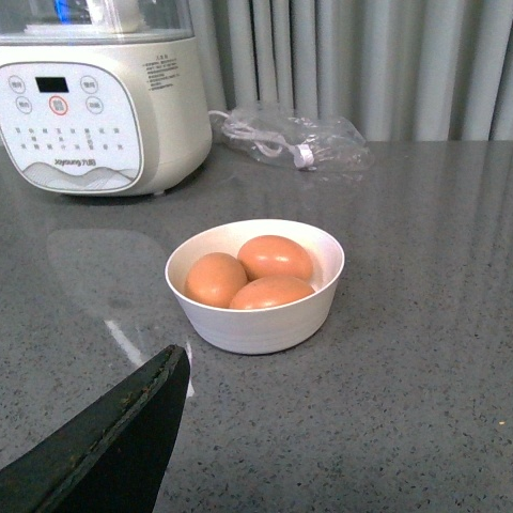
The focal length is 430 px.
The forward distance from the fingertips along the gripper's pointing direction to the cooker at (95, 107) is 35.4cm.
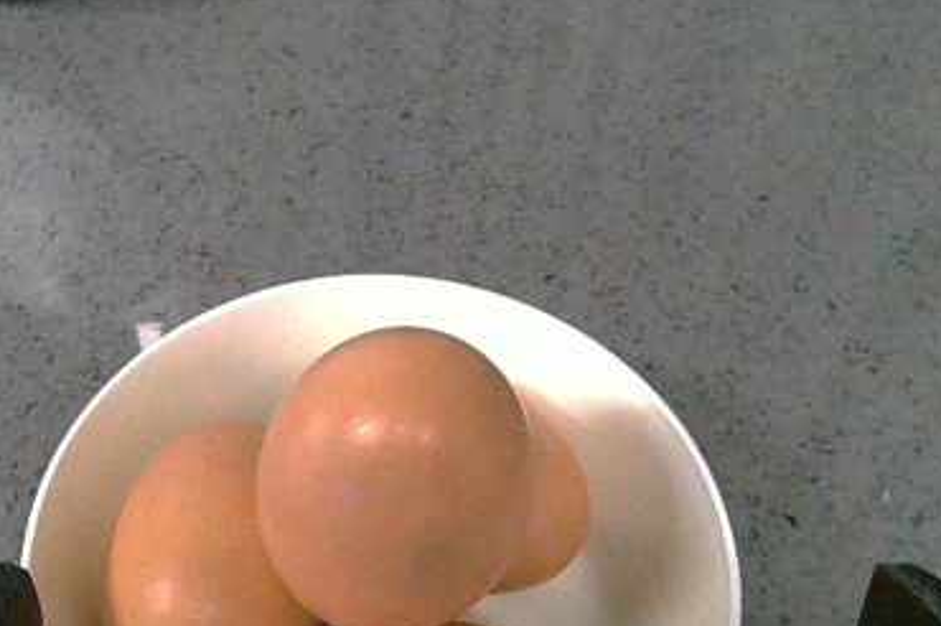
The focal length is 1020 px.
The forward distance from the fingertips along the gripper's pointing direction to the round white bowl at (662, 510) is 6.7cm.
